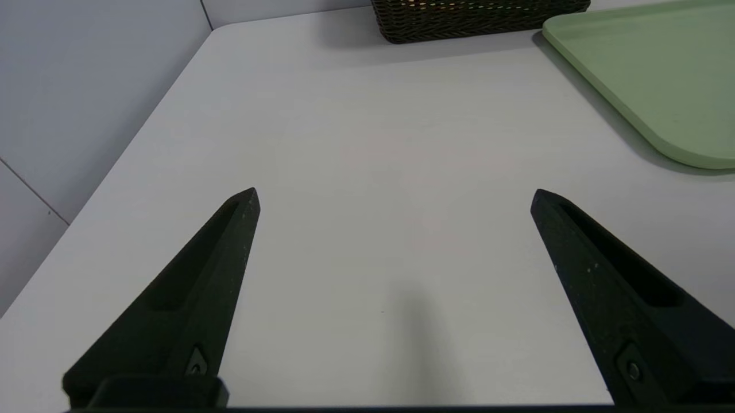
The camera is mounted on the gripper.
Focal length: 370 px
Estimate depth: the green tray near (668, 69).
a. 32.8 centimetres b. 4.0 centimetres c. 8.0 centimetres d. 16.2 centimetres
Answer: a
